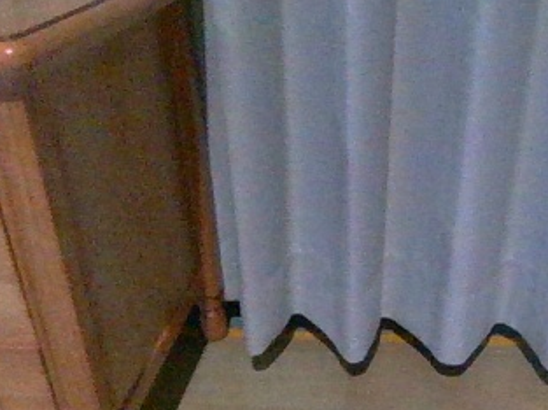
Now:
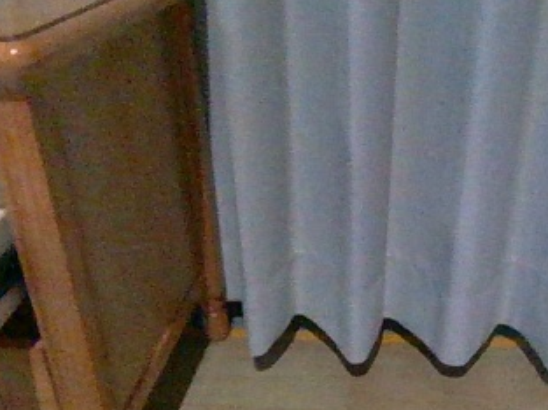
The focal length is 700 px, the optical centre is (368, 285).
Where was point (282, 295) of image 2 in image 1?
[280, 294]
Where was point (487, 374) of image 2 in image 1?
[485, 373]
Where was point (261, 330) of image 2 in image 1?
[259, 329]
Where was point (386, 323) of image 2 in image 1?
[383, 322]
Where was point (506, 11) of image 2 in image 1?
[503, 9]
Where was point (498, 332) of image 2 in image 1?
[496, 331]
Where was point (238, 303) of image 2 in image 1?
[236, 303]
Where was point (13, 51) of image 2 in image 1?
[8, 51]
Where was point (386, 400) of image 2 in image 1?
[384, 399]
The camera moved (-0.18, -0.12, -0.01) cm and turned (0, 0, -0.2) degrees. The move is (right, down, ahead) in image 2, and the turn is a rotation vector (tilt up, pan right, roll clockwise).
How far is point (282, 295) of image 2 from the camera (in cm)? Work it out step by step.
Same point in image 1: (280, 294)
Lens distortion: small
With the camera's turn undone = (280, 294) rotated by (0, 0, 0.2) degrees = (280, 294)
Shift in x = 280 − 282 = -2 px, too small to triangulate
Estimated depth ≈ 92.9 cm
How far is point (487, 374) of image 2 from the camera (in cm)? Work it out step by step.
Same point in image 1: (485, 373)
Lens distortion: small
With the camera's turn undone = (485, 373) rotated by (0, 0, 0.2) degrees = (485, 373)
Shift in x = 485 − 487 = -2 px, too small to triangulate
Estimated depth ≈ 96.8 cm
